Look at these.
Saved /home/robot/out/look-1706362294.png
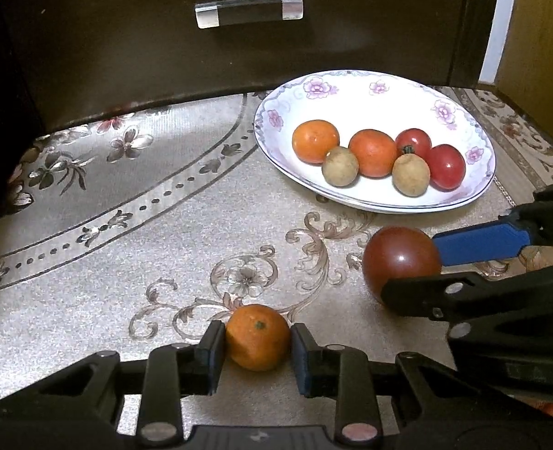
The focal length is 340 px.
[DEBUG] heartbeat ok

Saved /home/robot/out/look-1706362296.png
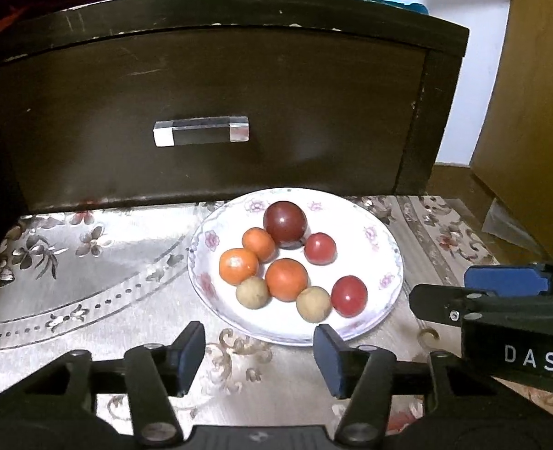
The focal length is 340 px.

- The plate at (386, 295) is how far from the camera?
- It's roughly 0.26 metres from the lens.
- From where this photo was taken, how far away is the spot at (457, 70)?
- It's about 0.31 metres away.
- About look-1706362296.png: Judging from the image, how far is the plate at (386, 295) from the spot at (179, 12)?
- roughly 0.29 metres
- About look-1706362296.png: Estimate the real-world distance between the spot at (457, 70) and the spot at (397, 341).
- About 0.29 metres.
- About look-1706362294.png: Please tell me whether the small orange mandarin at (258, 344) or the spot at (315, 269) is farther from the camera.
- It's the spot at (315, 269).
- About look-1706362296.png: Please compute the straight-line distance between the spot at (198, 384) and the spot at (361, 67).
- Approximately 0.31 metres.
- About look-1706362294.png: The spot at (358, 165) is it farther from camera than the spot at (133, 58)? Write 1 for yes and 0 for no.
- 0
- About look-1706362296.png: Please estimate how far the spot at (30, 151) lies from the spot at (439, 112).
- approx 0.45 metres
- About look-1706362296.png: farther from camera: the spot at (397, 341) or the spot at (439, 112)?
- The spot at (439, 112) is the more distant one.
